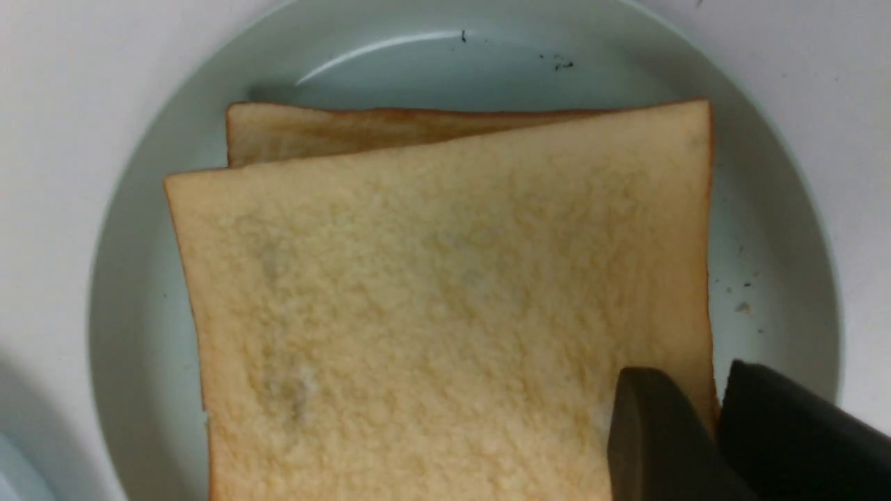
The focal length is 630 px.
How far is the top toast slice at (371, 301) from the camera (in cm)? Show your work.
Physical size: about 11.0 cm
Edge pixels: (190, 303), (707, 300)
Size in pixels = sqrt((707 - 190)^2 + (303 - 300)^2) = 517 px
Distance = focal length * physical size / size in pixels = 630 * 11.0 / 517 = 13.4 cm
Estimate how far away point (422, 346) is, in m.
0.136
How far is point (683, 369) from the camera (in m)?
0.124
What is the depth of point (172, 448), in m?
0.182
